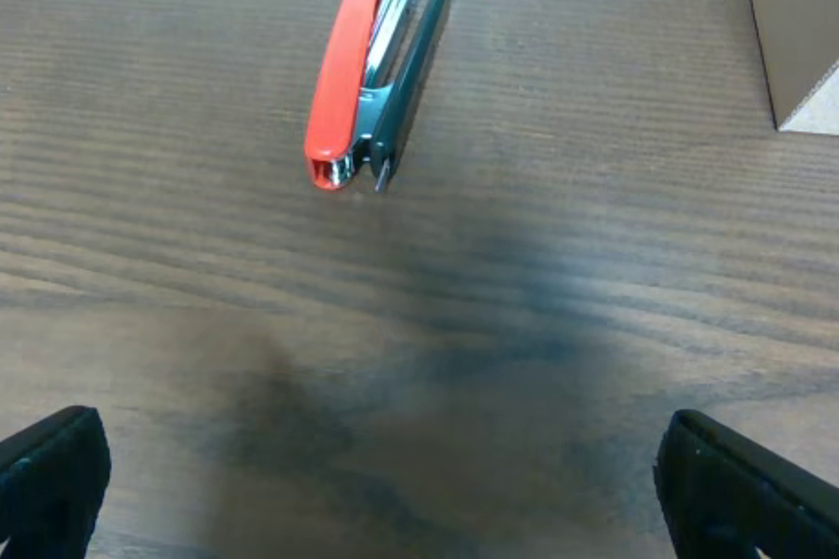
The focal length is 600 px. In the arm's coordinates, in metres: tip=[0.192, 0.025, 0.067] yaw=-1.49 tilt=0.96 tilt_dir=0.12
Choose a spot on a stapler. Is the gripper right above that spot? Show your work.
Stapler: at (362, 103)
Going straight down, the gripper lands at: (387, 490)
Error right in the image ~ -0.008 m
Error up in the image ~ 0.121 m
Image right, in the arm's axes = (cos(yaw), sin(yaw)) = (cos(-1.49), sin(-1.49)) = (0.081, -0.997)
Image up, in the arm's axes = (-sin(yaw), cos(yaw)) = (0.997, 0.081)
Move = error right * image right + error up * image up = -0.008 * (0.081, -0.997) + 0.121 * (0.997, 0.081) = (0.120, 0.018) m
New position = tip + move = (0.192, 0.025) + (0.120, 0.018) = (0.312, 0.043) m
Distance to move = sqrt(0.120**2 + 0.018**2) = 0.121 m
Lined up (within 0.02 m)? 0.121 >= 0.02, so no
